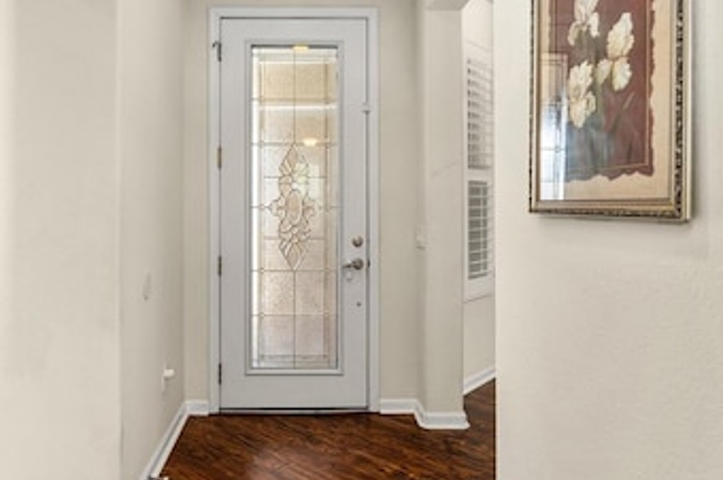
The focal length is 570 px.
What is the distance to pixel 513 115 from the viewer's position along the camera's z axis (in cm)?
183

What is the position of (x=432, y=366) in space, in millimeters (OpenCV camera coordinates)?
(367, 668, 3140)

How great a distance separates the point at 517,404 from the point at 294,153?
76.9 inches

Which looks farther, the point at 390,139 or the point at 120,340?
the point at 390,139

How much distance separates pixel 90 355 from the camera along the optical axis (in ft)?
6.47

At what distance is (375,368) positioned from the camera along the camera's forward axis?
335 centimetres

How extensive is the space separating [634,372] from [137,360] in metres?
1.77

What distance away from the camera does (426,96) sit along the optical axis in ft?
10.1

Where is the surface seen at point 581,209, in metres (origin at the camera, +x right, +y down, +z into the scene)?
(0.52, -0.08, 1.41)

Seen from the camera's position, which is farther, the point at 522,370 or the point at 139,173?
the point at 139,173

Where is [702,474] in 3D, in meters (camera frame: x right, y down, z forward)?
(0.59, 0.40, 1.07)

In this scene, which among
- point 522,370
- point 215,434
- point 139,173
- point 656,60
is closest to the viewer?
point 656,60

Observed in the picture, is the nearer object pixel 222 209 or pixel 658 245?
pixel 658 245

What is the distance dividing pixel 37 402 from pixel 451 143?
2268 millimetres

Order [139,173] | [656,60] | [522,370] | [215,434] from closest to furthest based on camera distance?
1. [656,60]
2. [522,370]
3. [139,173]
4. [215,434]

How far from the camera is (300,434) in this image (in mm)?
3005

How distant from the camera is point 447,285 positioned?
3.13 metres

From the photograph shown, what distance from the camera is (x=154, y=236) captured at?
8.20 feet

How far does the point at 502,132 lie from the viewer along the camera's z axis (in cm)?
192

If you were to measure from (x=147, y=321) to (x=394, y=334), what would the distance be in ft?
4.83

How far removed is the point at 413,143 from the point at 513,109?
58.5 inches

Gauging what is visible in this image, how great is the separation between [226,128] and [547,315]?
2.18m

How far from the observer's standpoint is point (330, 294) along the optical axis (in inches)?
132
